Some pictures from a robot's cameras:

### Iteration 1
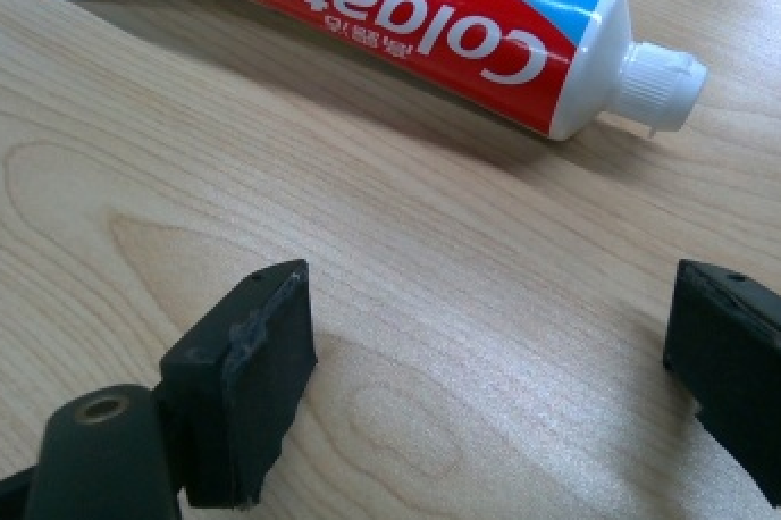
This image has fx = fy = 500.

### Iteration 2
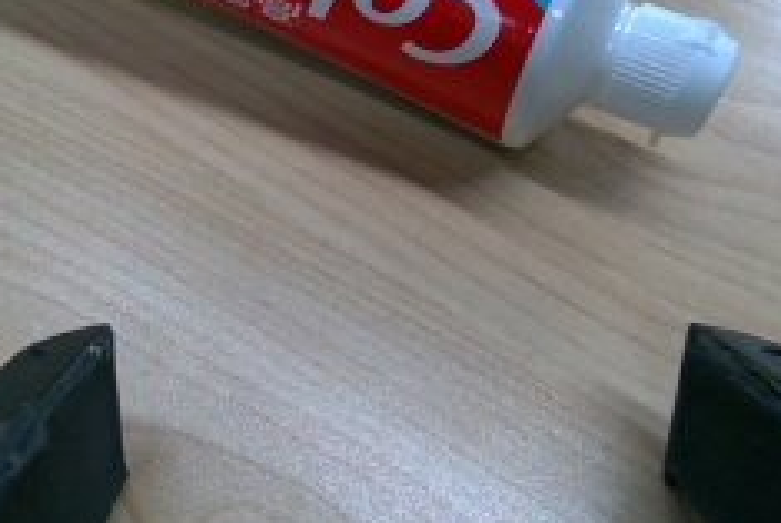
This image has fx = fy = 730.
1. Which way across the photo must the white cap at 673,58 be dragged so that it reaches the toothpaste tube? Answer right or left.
Left.
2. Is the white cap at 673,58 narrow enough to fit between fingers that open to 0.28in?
Nope.
